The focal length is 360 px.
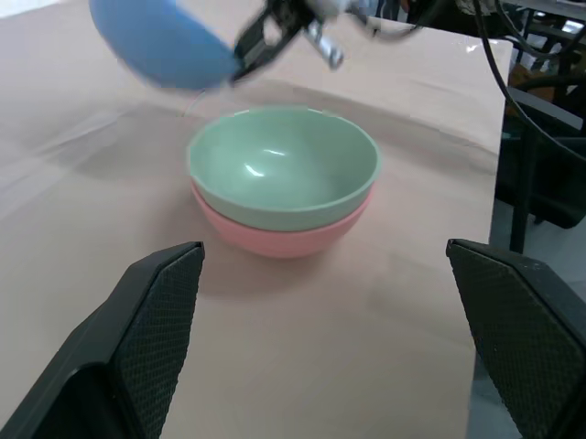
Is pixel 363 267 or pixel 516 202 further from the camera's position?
pixel 516 202

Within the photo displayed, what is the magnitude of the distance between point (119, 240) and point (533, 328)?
27.5cm

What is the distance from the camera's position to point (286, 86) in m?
0.462

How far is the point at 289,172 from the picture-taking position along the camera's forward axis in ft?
1.076

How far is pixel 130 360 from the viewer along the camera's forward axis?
0.199 ft

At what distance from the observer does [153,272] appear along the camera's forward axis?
0.075m

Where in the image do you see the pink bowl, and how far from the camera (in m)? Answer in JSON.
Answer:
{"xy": [280, 237], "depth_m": 0.226}

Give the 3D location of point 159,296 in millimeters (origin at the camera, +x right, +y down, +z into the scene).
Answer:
(-27, 15, 72)

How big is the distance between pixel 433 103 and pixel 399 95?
44 millimetres

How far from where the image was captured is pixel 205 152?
278 mm

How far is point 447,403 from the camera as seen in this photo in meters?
0.208

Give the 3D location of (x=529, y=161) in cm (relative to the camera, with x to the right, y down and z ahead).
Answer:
(48.7, -12.3, 73.5)

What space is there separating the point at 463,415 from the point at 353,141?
199 millimetres

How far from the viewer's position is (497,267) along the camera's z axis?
0.261 feet

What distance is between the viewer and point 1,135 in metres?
0.363

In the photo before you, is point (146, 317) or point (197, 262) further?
point (197, 262)

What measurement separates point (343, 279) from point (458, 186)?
17.3 cm

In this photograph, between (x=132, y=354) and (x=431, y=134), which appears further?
(x=431, y=134)
